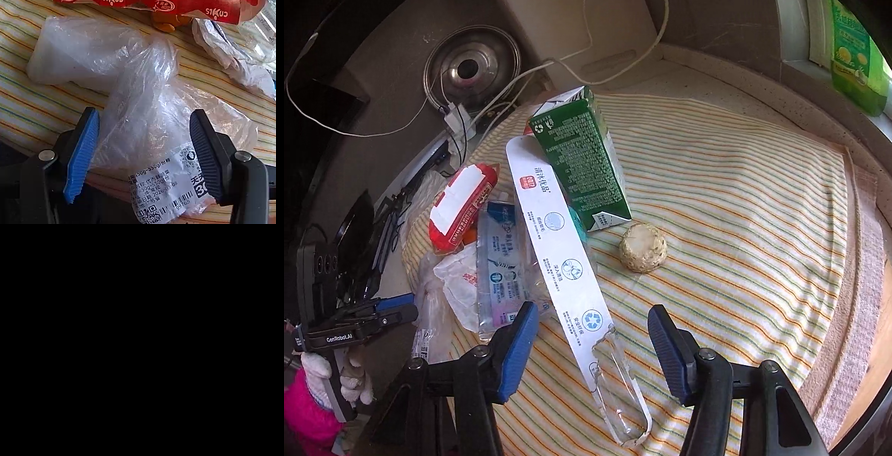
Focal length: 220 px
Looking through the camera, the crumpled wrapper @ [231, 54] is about 17.5 centimetres away.
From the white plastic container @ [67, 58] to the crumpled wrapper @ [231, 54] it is 13.6 centimetres.
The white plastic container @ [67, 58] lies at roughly 12.1 centimetres from the camera.
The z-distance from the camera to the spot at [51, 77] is 12.7 centimetres.
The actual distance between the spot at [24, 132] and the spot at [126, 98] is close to 6.6 centimetres.
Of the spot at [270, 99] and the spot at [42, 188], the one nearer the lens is the spot at [42, 188].
